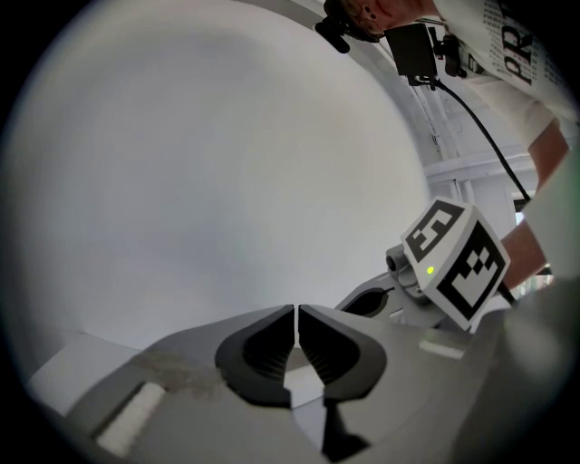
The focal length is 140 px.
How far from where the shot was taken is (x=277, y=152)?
270mm

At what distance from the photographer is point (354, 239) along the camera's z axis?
0.370 meters

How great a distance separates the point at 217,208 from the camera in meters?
0.205

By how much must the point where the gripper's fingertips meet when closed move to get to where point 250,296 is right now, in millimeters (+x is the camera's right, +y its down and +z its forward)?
(-80, 58, 110)

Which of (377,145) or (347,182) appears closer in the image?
(347,182)

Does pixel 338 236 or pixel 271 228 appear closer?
pixel 271 228

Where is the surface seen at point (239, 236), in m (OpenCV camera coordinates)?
(-0.088, 0.005, 0.220)

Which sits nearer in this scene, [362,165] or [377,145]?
[362,165]

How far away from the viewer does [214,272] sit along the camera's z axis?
0.195m

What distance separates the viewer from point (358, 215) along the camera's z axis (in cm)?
38.8

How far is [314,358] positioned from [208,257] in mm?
194

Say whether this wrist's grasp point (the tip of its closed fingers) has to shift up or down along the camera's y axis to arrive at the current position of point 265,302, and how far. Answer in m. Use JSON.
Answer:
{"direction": "down", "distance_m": 0.073}

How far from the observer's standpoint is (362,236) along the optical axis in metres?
0.391

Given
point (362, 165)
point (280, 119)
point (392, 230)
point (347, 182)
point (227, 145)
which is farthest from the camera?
point (392, 230)

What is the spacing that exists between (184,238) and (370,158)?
0.653 m

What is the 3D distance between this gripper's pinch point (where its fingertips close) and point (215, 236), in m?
0.166

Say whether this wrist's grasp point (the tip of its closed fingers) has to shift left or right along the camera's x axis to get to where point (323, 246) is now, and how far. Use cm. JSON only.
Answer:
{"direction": "right", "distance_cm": 6.3}

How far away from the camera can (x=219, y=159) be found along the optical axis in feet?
0.689

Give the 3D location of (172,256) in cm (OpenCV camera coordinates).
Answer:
(-17.9, 3.4, 16.6)

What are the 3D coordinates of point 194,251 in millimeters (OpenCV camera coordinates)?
(-150, 28, 183)

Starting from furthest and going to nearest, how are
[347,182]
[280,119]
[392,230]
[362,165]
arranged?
[392,230]
[362,165]
[347,182]
[280,119]

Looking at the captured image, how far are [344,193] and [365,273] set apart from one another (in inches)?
9.94

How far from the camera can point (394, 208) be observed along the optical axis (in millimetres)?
546

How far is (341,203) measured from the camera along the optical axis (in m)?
0.352

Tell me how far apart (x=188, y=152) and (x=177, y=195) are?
8.0 cm

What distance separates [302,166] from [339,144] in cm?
20.1

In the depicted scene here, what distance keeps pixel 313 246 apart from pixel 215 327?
0.251 metres
